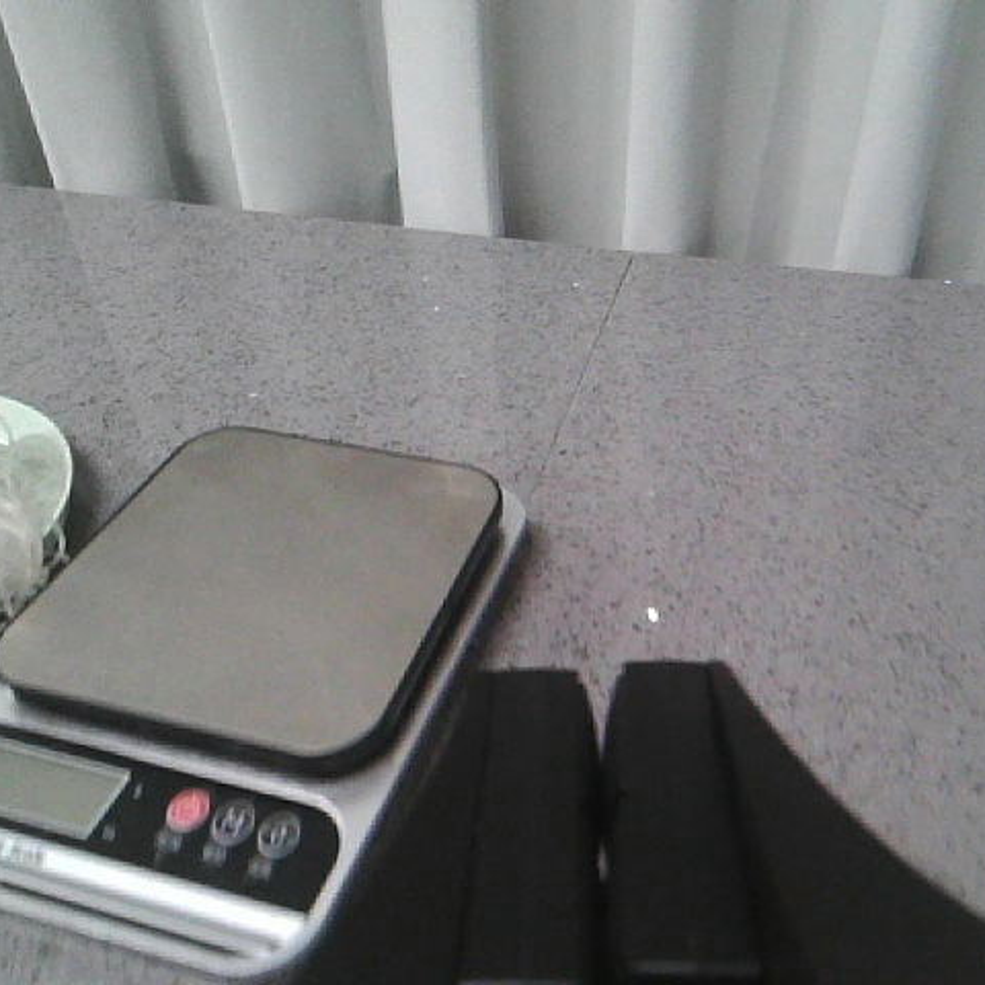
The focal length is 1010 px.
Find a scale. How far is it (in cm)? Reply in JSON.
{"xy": [165, 774], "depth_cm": 30.5}
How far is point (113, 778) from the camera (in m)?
0.303
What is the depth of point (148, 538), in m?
0.367
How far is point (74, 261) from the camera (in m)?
0.620
